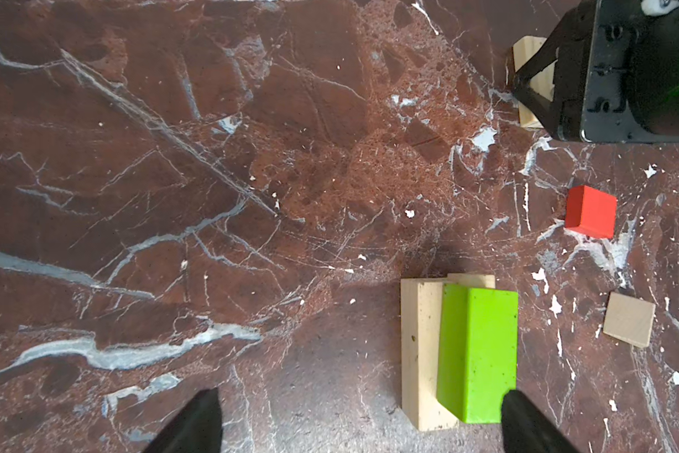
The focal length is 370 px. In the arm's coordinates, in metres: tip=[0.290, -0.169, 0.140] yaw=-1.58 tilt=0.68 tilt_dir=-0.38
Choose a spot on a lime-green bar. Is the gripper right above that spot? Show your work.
Lime-green bar: pixel (480, 312)
Spot straight below the gripper: (298, 331)
Offset right in the image ≈ 0.082 m
Offset up in the image ≈ 0.014 m
Image right, in the arm's axes = (cos(yaw), sin(yaw)) = (cos(-1.58), sin(-1.58)) = (-0.009, -1.000)
Image up, in the arm's axes = (-sin(yaw), cos(yaw)) = (1.000, -0.009)
Move = offset right × image right + offset up × image up = 0.082 × (-0.009, -1.000) + 0.014 × (1.000, -0.009) = (0.013, -0.082) m
New position = tip + move = (0.290, -0.169) + (0.013, -0.082) = (0.303, -0.251) m
Distance to move = √(0.013² + (-0.082)²) = 0.083 m
Lined up (within 0.02 m)? 0.083 ≥ 0.02, so no
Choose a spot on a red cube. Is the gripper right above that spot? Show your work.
Red cube: pixel (590, 206)
Spot straight below the gripper: (298, 331)
Offset right in the image ≈ 0.205 m
Offset up in the image ≈ 0.074 m
Image right, in the arm's axes = (cos(yaw), sin(yaw)) = (cos(-1.58), sin(-1.58)) = (-0.009, -1.000)
Image up, in the arm's axes = (-sin(yaw), cos(yaw)) = (1.000, -0.009)
Move = offset right × image right + offset up × image up = 0.205 × (-0.009, -1.000) + 0.074 × (1.000, -0.009) = (0.072, -0.206) m
New position = tip + move = (0.290, -0.169) + (0.072, -0.206) = (0.362, -0.375) m
Distance to move = √(0.072² + (-0.206)²) = 0.218 m
Lined up (within 0.02 m)? 0.218 ≥ 0.02, so no
